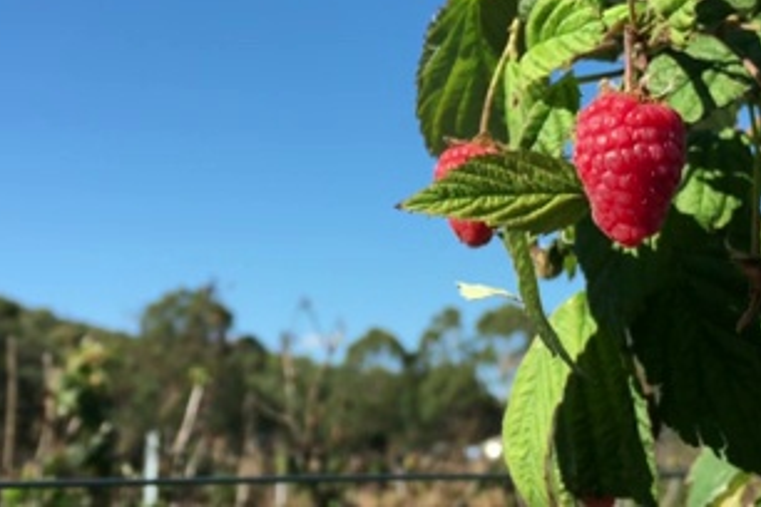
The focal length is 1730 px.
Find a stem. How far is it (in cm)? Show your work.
Location: (754, 180)
Endpoints: (754, 105), (754, 257)
Apparent span = 257 − 105 = 152 px
Physical span ≈ 2.8 cm
Distance = focal length × physical span / apparent span = 1730 × 2.8 / 152 = 31.9 cm
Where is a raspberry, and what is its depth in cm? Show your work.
Location: (630, 162)
Endpoints: (625, 95), (632, 244)
Apparent span = √((632 − 625)² + (244 − 95)²) = 149 px
Physical span ≈ 2.4 cm
Distance = focal length × physical span / apparent span = 1730 × 2.4 / 149 = 27.9 cm
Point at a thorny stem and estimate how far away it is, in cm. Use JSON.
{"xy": [630, 33], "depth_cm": 30.3}
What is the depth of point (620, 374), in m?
0.33
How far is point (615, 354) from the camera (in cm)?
33.1
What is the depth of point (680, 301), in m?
0.32
